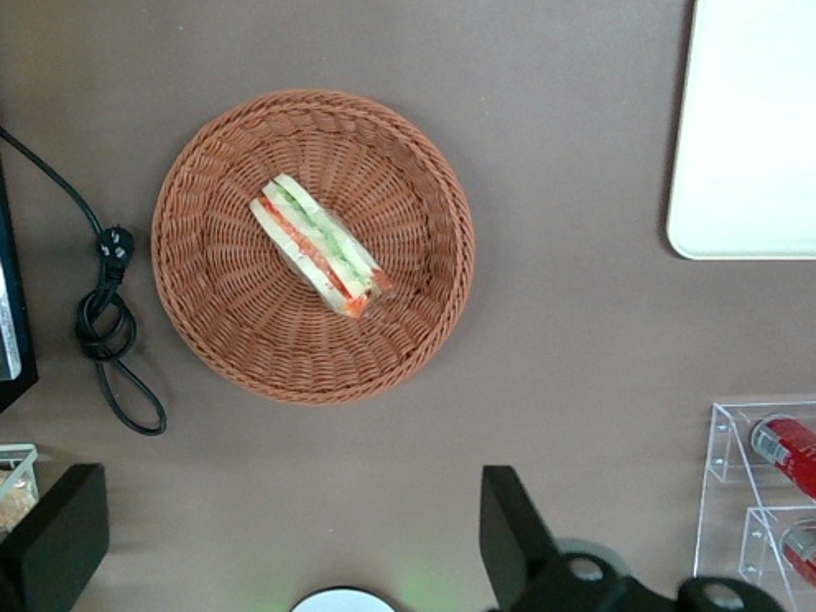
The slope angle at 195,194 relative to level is 58°.
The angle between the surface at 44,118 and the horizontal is 0°.
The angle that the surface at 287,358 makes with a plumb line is 45°.
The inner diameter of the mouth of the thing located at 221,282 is 275 mm.
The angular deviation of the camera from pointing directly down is 19°.
